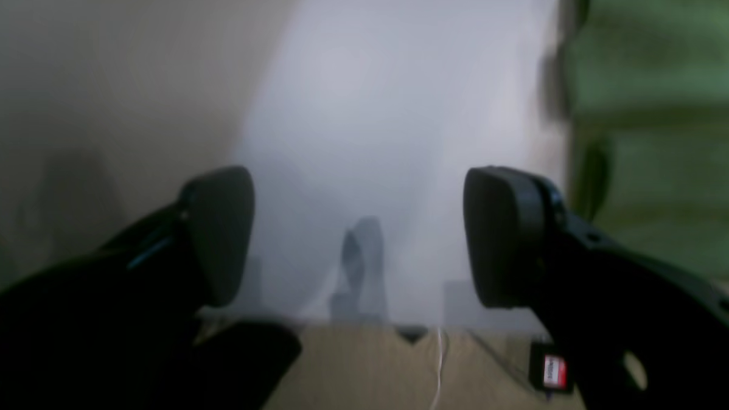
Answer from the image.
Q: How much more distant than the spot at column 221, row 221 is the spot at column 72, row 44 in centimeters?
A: 13.6 centimeters.
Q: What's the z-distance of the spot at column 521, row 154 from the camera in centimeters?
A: 19.7 centimeters.
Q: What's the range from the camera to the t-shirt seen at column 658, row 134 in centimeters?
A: 19.0 centimeters.
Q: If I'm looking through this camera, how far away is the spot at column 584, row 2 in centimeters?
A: 18.9 centimeters.
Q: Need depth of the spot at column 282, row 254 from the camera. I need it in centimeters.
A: 21.6 centimeters.
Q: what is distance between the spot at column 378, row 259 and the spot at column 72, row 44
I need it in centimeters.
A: 25.1 centimeters.
